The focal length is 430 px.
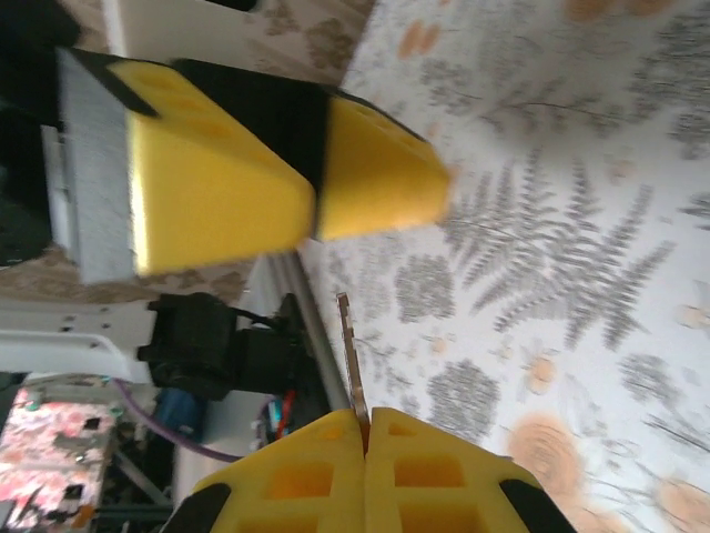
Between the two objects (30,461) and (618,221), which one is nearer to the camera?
(618,221)

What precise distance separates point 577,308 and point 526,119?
0.12 m

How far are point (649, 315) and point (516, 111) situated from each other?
15.2 cm

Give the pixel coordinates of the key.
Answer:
(351, 355)

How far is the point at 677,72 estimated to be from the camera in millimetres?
185

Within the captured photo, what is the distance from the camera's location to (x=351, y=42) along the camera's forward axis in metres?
0.62

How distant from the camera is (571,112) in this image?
229 mm

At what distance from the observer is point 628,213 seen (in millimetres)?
189

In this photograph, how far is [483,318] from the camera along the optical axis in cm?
25.0

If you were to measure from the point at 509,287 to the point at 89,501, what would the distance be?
3655 mm

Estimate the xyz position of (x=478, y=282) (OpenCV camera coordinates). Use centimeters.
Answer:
(7.2, 1.0, 26.0)

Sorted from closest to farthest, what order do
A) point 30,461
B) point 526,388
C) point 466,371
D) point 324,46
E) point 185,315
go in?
1. point 526,388
2. point 466,371
3. point 185,315
4. point 324,46
5. point 30,461

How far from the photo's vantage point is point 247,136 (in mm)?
99

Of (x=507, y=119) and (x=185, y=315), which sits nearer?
(x=507, y=119)

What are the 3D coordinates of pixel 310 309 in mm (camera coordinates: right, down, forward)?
(-53, 48, 482)

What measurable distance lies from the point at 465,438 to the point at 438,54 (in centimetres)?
30.4

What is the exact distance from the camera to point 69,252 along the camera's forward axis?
0.438 ft

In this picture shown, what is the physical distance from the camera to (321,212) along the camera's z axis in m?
0.17
